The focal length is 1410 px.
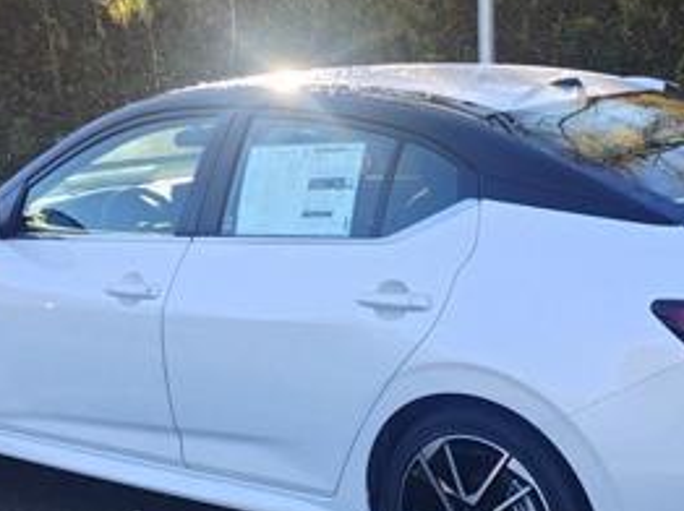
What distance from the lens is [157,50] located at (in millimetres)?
15134

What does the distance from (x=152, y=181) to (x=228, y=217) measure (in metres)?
0.45

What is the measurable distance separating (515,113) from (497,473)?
108 centimetres

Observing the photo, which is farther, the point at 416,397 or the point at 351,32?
the point at 351,32

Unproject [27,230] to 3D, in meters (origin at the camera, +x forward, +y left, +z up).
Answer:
(5.06, 1.10, 0.08)

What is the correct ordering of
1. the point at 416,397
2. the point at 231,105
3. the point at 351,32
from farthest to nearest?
the point at 351,32
the point at 231,105
the point at 416,397

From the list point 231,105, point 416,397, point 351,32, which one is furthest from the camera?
point 351,32

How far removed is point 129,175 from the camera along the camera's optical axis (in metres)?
4.87

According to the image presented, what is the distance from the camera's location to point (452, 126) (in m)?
4.03

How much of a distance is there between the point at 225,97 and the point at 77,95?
1080 cm

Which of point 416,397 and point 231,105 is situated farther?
point 231,105

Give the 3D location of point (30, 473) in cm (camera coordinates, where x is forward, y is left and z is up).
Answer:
(564, 124, -87)

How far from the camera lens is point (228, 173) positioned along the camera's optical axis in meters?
4.48

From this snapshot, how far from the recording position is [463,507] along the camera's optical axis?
3.84m

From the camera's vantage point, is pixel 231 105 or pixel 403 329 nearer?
pixel 403 329

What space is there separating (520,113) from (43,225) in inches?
71.7

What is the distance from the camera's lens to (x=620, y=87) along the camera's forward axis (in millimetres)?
4649

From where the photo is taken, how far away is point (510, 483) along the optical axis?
147 inches

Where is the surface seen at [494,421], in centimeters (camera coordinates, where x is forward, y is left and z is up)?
(371, -41, -44)

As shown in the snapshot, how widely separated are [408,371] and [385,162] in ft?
2.13

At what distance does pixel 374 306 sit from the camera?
3935mm

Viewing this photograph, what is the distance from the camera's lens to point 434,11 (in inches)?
560

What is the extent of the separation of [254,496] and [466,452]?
0.86 metres
